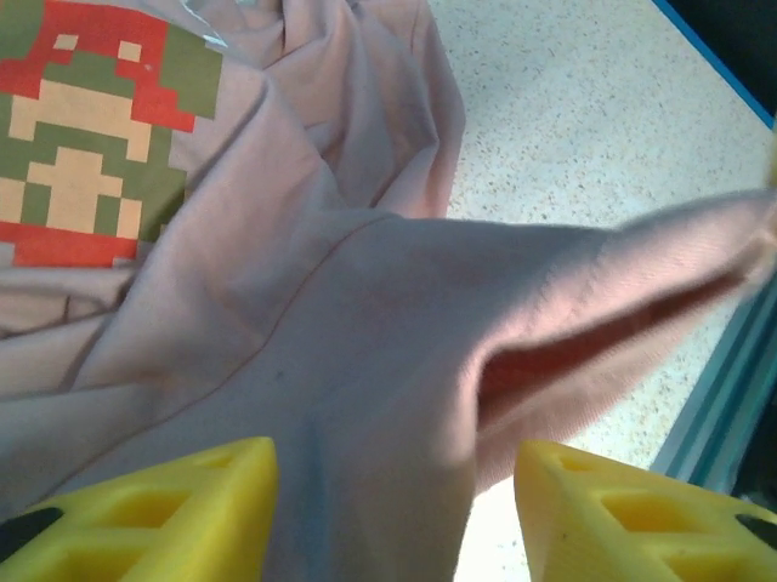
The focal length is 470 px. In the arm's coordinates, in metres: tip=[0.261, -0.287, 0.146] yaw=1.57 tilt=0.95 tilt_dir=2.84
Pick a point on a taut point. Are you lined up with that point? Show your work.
Taut point: at (741, 237)
Going straight down, the gripper lands at: (394, 463)
Gap right in the picture ~ 0.033 m
Gap up in the picture ~ 0.029 m
Picture right, in the arm's axes = (cos(yaw), sin(yaw)) = (cos(1.57), sin(1.57)) = (0.001, 1.000)
Picture up, in the arm's axes = (-sin(yaw), cos(yaw)) = (-1.000, 0.001)
Move = gap right * picture right + gap up * picture up = 0.033 * (0.001, 1.000) + 0.029 * (-1.000, 0.001) = (-0.029, 0.033) m
Target = tip + move = (0.261, -0.287) + (-0.029, 0.033) = (0.232, -0.254) m
Length of the move = sqrt((-0.029)**2 + 0.033**2) = 0.044 m
Lined up (within 0.02 m)? 0.044 >= 0.02, so no
